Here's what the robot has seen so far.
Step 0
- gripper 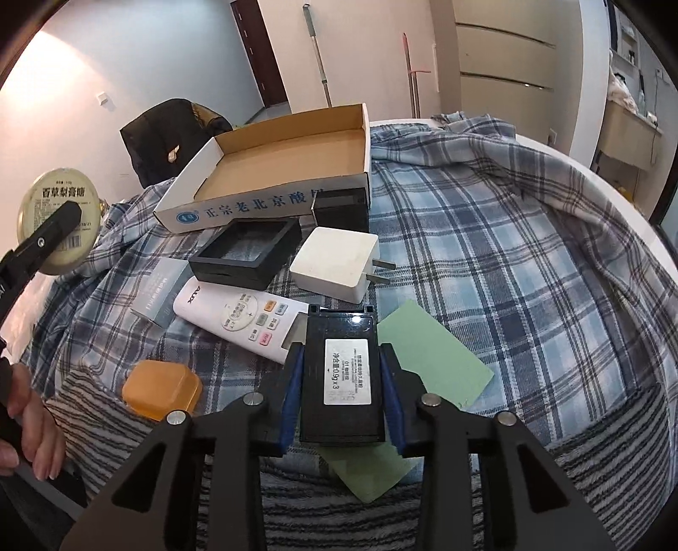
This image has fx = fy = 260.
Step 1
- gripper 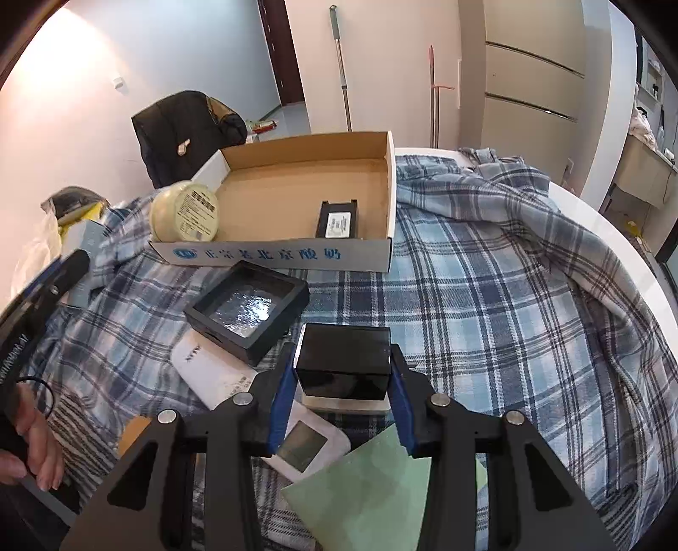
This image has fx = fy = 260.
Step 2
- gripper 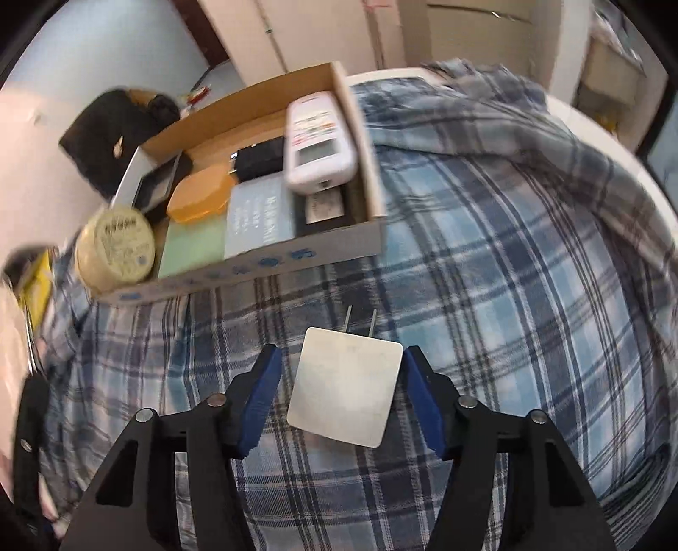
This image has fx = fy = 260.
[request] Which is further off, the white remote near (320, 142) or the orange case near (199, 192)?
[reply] My answer is the orange case.
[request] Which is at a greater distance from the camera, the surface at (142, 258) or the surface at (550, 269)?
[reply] Farther: the surface at (142, 258)
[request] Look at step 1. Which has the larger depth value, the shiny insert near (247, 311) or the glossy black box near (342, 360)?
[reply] The shiny insert lies farther out.
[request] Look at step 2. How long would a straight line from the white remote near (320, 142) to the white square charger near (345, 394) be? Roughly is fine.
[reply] I'd say 0.14 meters.
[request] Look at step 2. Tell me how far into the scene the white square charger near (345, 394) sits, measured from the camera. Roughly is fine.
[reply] The white square charger near (345, 394) sits about 0.10 meters away.
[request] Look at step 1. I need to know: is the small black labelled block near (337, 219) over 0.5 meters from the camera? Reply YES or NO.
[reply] NO.
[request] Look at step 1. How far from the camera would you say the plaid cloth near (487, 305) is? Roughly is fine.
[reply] Depth: 0.17 meters.
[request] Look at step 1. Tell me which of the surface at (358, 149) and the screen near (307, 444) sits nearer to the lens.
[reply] The screen near (307, 444) is in front.
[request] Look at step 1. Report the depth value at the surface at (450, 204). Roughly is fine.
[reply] The depth is 0.23 meters.
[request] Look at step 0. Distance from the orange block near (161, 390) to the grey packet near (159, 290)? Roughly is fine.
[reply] About 0.10 meters.
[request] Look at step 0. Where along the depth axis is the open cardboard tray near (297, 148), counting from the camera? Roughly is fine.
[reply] 0.32 meters from the camera.
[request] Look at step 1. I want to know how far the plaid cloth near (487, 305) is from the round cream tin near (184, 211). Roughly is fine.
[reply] 0.27 meters
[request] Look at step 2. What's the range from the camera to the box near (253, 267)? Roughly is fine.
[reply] It's about 0.14 meters away.
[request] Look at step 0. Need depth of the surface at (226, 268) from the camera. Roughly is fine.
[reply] 0.17 meters from the camera.
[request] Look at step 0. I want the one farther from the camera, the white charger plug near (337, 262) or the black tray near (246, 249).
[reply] The farther one is the black tray.
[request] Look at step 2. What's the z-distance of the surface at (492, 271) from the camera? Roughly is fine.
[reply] The surface at (492, 271) sits about 0.13 meters away.
